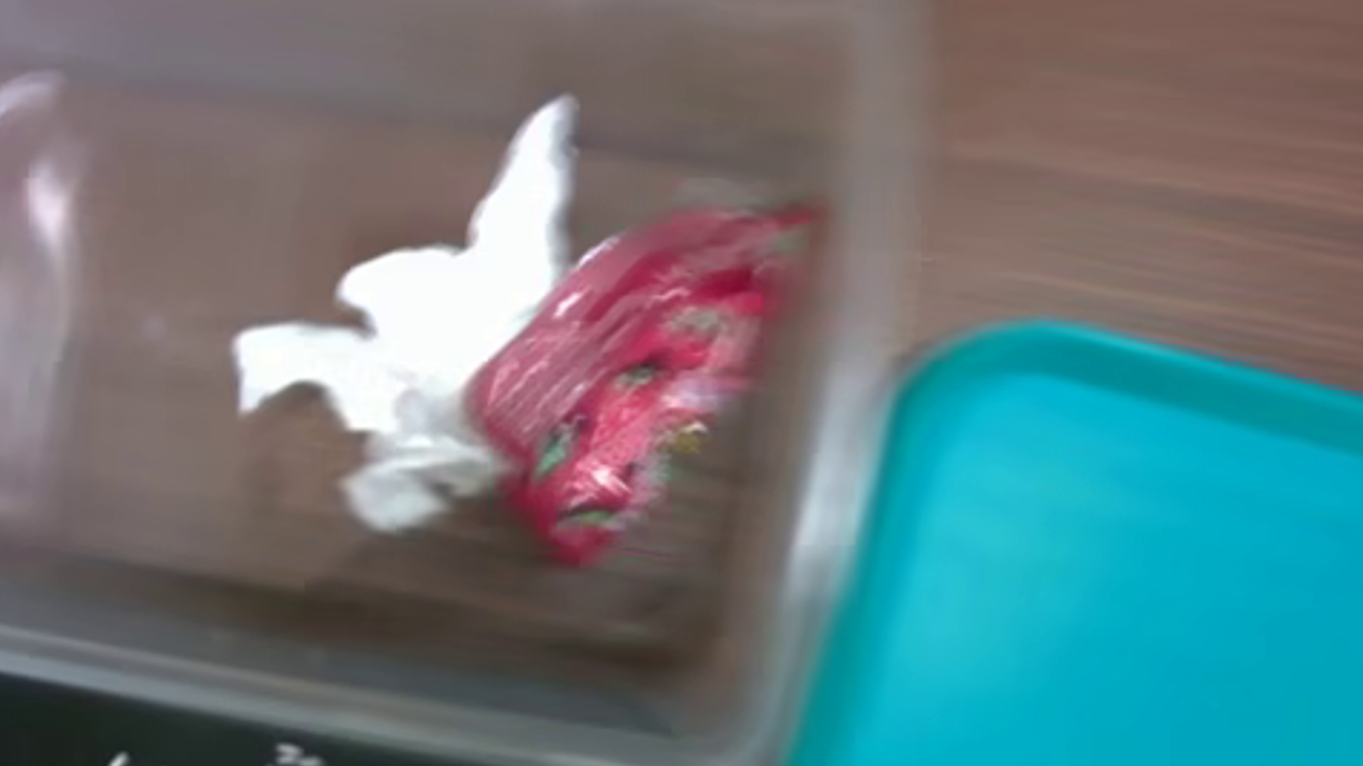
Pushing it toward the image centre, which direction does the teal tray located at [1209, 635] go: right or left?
left
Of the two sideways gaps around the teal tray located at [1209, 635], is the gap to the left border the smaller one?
no
